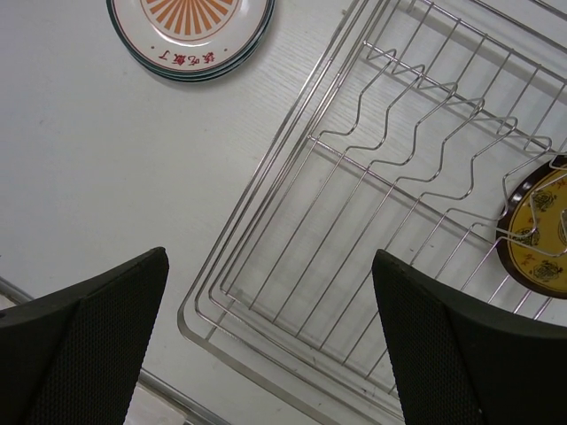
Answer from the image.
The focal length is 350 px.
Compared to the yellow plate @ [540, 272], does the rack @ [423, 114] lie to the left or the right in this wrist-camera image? left
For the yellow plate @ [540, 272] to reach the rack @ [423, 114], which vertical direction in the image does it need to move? up
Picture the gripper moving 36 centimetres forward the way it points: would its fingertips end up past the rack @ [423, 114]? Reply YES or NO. YES
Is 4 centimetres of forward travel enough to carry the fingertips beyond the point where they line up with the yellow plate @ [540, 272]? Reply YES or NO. NO
